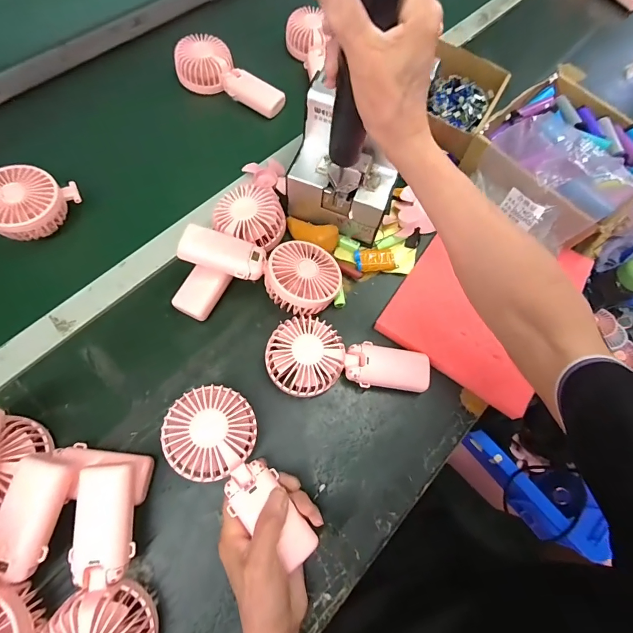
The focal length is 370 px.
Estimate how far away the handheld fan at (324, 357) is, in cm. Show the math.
Edge pixels: (264, 357), (428, 357)
Physical size ≈ 18.4 cm
Apparent size = 428 - 264 = 164 px
Depth = focal length * physical size / apparent size = 370 * 18.4 / 164 = 41.5 cm
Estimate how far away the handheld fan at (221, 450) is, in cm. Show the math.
Edge pixels: (168, 409), (318, 544)
Physical size ≈ 18.9 cm
Apparent size = sqrt((318 - 168)^2 + (544 - 409)^2) = 202 px
Depth = focal length * physical size / apparent size = 370 * 18.9 / 202 = 34.6 cm
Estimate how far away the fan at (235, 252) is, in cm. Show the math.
Edge pixels: (172, 303), (283, 209)
Physical size ≈ 18.1 cm
Apparent size = sqrt((283 - 172)^2 + (303 - 209)^2) = 145 px
Depth = focal length * physical size / apparent size = 370 * 18.1 / 145 = 46.2 cm
